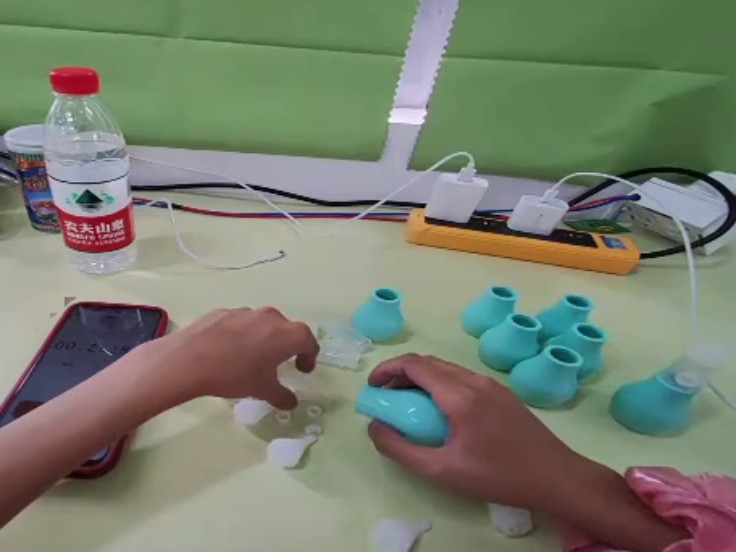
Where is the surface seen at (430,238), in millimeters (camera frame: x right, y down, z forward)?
(62, -53, 563)

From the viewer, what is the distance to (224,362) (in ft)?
0.817

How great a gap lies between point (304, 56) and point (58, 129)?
0.291 meters

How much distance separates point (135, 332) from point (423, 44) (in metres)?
0.460

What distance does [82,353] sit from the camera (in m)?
0.330

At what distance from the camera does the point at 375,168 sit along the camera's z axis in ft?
1.977

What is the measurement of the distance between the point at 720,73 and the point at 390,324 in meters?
0.459

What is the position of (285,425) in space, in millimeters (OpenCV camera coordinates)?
(-53, 125, 331)

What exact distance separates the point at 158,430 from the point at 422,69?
50.5 cm

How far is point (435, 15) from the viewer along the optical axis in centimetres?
50.6

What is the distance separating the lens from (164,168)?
1.771ft

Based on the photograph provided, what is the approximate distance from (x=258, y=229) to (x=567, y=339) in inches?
12.05

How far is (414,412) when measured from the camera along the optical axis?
30.1 cm

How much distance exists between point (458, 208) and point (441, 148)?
102 millimetres

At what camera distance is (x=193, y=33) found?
47.6cm

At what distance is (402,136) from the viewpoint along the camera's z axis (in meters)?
0.587

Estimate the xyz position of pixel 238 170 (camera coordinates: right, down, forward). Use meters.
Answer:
(-0.148, -0.160, 0.566)

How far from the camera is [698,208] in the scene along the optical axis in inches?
24.31
